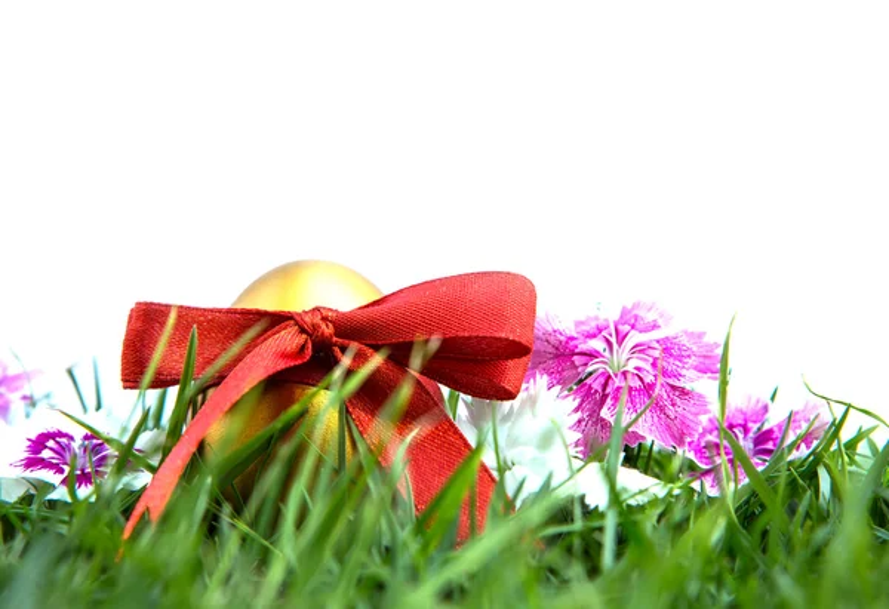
Which is closest to the camera between the ribbon tail at x=214, y=411 and the surface at x=88, y=400?

the ribbon tail at x=214, y=411

I want to know how far the magenta flower at x=631, y=369 is from the camera.

40.6 centimetres

Give the depth of the surface at x=433, y=473 relative to the camera.

36.9 centimetres

Find the depth of the red ribbon at x=383, y=323.

37.0 centimetres

Please tell me the depth of the yellow egg at x=288, y=394 as seen from the camera.

36.9 centimetres

What is the distance between the camera and the surface at x=18, y=455?

41.0 centimetres

